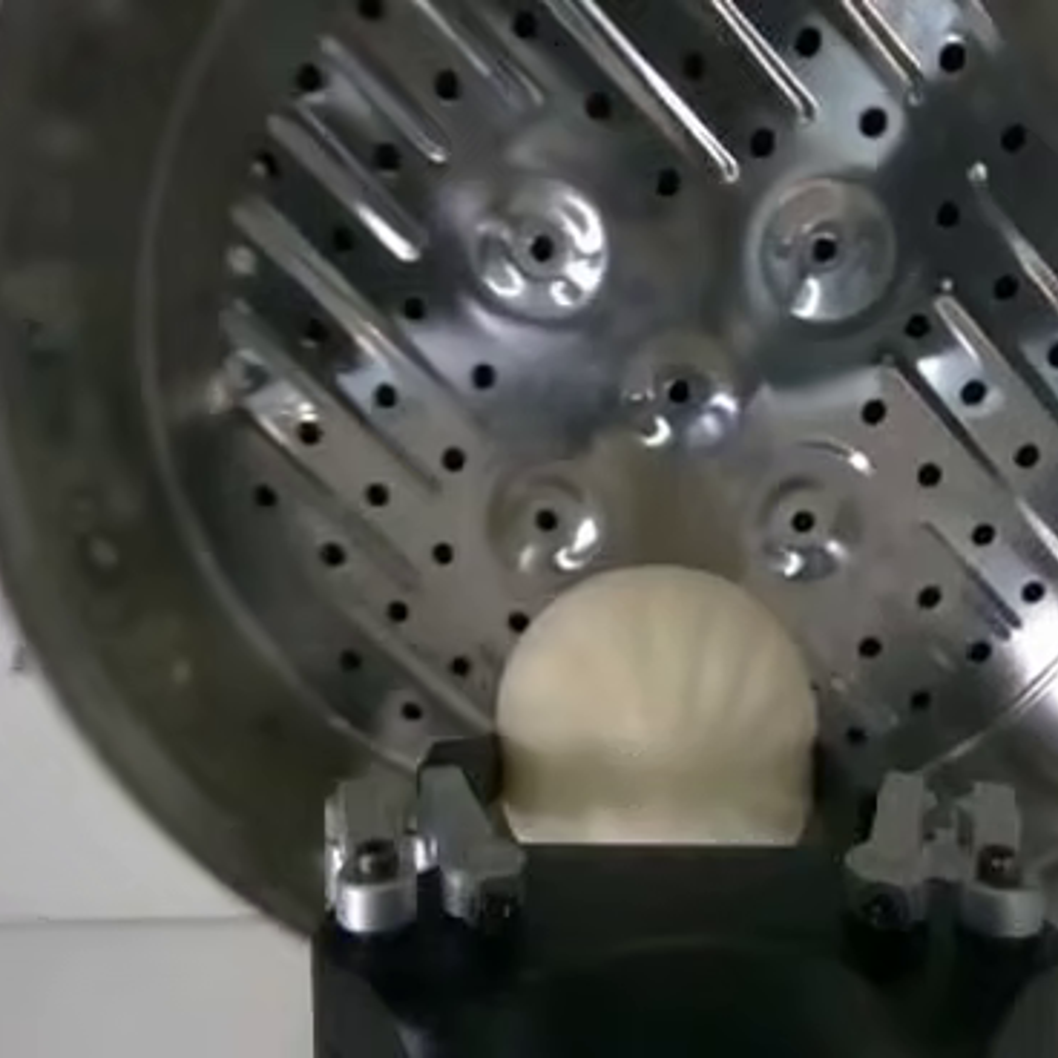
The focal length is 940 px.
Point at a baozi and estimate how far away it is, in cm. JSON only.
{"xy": [654, 705], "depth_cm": 21.6}
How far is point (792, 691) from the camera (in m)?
0.226
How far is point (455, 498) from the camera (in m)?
0.264
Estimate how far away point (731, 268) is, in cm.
24.2
